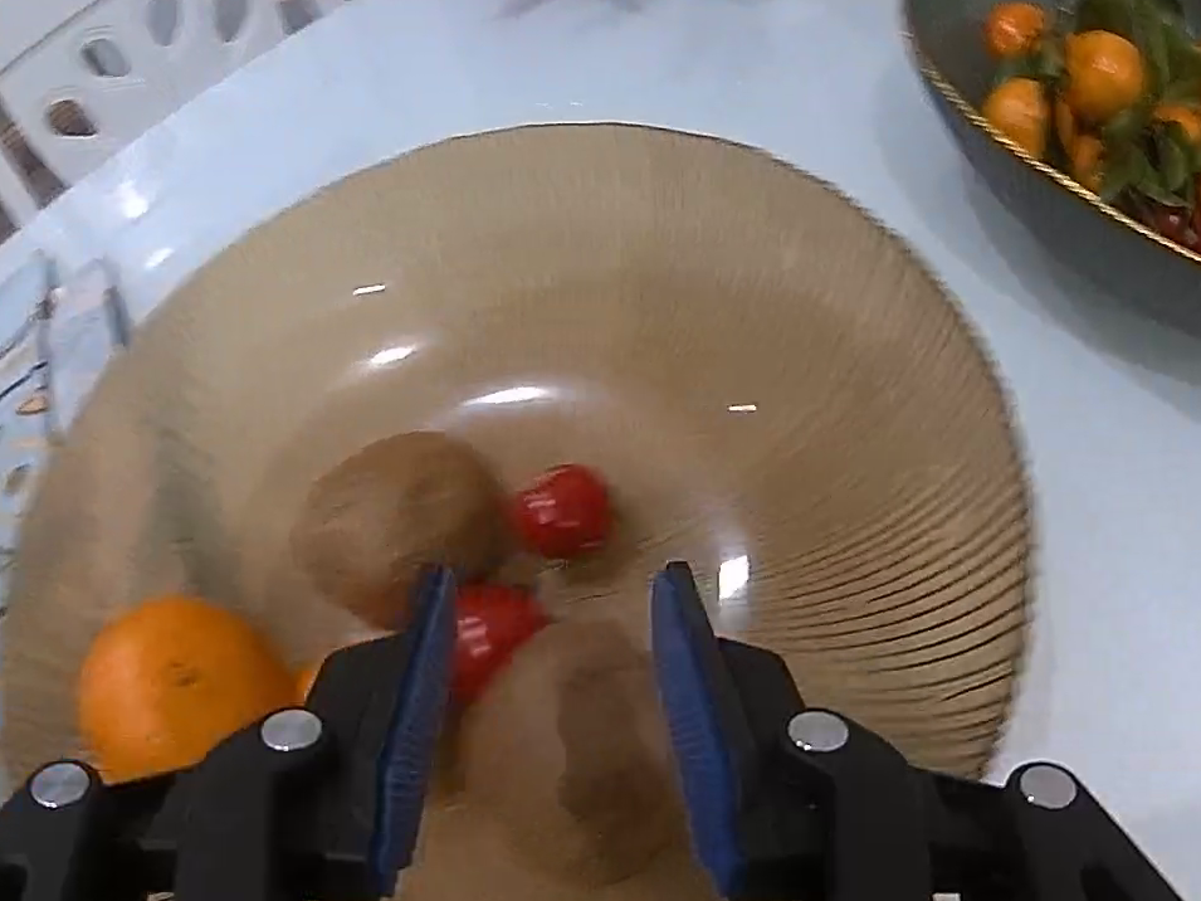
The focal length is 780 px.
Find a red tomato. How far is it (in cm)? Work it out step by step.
Pixel: (562, 515)
Edges: (515, 526), (609, 497)
Size in the image = √((609 − 515)² + (526 − 497)²) = 98 px
Actual size ≈ 2.7 cm
Distance from the camera = focal length × actual size / size in the image = 780 × 2.7 / 98 = 21.5 cm
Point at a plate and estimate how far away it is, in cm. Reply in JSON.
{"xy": [668, 310], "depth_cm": 24.3}
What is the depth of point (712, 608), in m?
0.205
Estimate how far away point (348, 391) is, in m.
0.269
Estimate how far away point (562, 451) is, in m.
0.249
